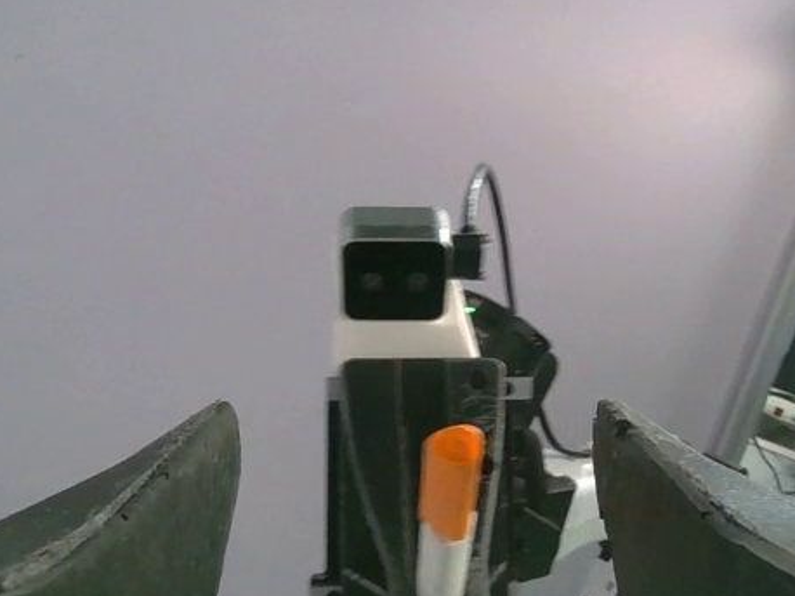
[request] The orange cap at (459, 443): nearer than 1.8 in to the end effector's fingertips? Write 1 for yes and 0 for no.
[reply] 1
